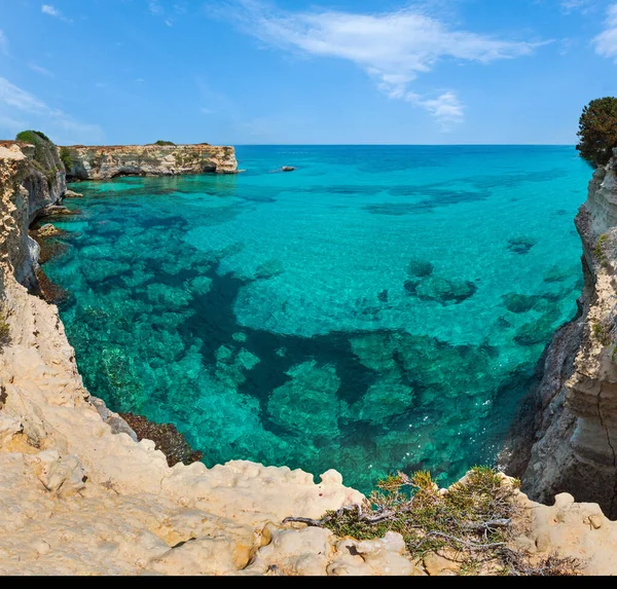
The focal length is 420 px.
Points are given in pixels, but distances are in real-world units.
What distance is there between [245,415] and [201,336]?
210 inches

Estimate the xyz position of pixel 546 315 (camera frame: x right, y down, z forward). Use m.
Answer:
(10.71, 0.92, 18.92)

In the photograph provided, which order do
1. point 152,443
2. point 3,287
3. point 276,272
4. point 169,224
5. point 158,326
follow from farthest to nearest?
point 169,224, point 276,272, point 158,326, point 3,287, point 152,443

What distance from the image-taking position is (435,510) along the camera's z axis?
5.36m

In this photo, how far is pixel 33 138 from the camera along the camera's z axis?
4066 centimetres

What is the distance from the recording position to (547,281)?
2283cm

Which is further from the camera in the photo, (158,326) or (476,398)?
(158,326)

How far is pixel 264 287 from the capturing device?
75.4ft

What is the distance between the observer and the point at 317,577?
14.5 ft

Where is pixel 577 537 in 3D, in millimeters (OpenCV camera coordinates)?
(3131, 2826, 4898)

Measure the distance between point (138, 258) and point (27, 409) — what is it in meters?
21.2

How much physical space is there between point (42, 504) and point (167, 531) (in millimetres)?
1608

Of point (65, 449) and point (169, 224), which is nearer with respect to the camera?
point (65, 449)

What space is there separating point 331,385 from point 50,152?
4338 centimetres

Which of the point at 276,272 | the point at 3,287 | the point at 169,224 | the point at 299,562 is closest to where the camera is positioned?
the point at 299,562

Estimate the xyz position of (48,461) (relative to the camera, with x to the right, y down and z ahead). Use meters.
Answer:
(-3.76, 2.41, 6.09)

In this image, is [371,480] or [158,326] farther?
[158,326]

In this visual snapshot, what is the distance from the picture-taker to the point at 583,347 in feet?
26.1

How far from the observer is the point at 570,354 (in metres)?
11.5

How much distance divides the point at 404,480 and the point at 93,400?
9.02 m

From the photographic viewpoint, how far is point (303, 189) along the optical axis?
5862 centimetres

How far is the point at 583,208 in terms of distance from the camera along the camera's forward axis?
13.5 m

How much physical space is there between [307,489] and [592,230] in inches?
422
